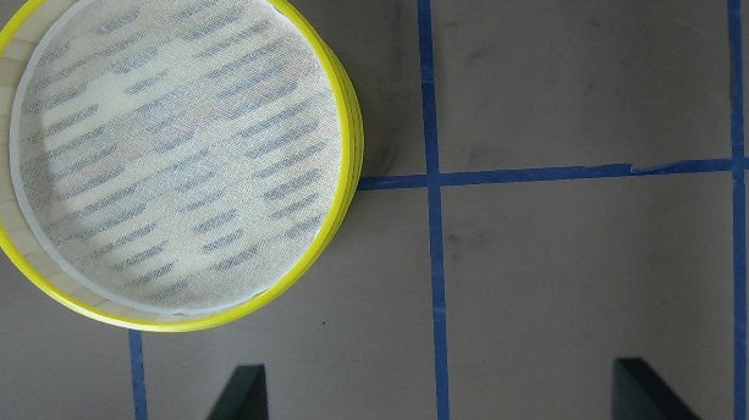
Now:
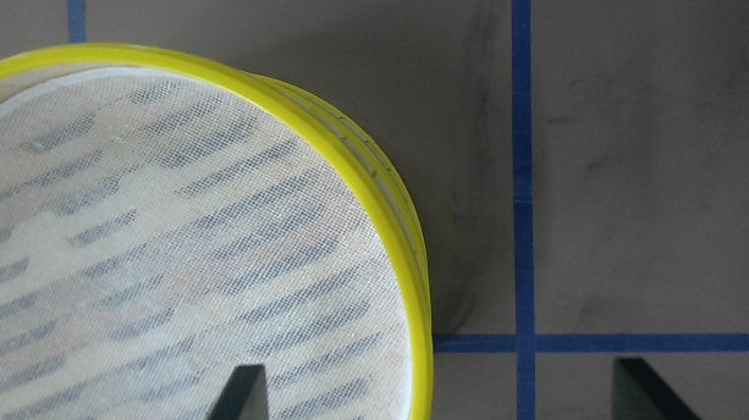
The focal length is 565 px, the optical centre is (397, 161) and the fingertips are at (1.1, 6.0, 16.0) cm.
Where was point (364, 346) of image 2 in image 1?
[316, 147]
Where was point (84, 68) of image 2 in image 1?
out of view
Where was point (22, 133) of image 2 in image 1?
[93, 21]
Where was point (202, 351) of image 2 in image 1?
[214, 155]
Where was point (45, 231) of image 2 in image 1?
[109, 84]
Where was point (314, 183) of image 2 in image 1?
[281, 47]
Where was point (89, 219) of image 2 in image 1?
[138, 75]
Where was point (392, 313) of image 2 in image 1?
[333, 125]
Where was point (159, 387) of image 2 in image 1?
[187, 180]
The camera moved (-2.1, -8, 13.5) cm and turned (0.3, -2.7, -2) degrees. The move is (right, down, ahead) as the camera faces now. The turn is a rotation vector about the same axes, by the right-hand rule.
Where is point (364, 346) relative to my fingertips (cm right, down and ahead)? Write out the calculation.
Match in image 1: (316, 147)
Lens distortion: small
With the camera's turn undone = (316, 147) rotated by (-0.3, 2.7, 2) degrees = (343, 148)
Disparity in y = 148 - 346 = -198 px
Pixels from centre = 148 - 161 = -13 px
Depth = (focal length × move down - pixels from centre × move ahead) / disparity = (565 × (-8) - (-13) × 13.5) / (-198) = (-4520 - (-175.5)) / (-198) = -4344.5 / (-198) = 21.9 cm
Right of the camera = (x - centre x) × depth / focal length = (364 - 397) × 21.9 / 565 = -1.3 cm
Down from the camera = (y - centre y) × depth / focal length = (346 - 161) × 21.9 / 565 = 7.2 cm
From the fingertips = (right, down, depth) - fingertips = (-1.3, 7.2, 21.9) - (1.1, 6.0, 16.0) = (-2.4, 1.2, 5.9) cm
Is that point where the fingertips would close? no
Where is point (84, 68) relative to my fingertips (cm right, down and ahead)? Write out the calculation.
Match in image 1: out of view, so can't triangulate
Depth by eye ≈ 20.9 cm
Right of the camera = (x - centre x) × depth / focal length = (84 - 397) × 20.9 / 565 = -11.6 cm
Down from the camera = (y - centre y) × depth / focal length = (68 - 161) × 20.9 / 565 = -3.4 cm
From the fingertips = (right, down, depth) - fingertips = (-11.6, -3.4, 20.9) - (1.1, 6.0, 16.0) = (-12.7, -9.4, 4.9) cm
Is that point where the fingertips would close? no
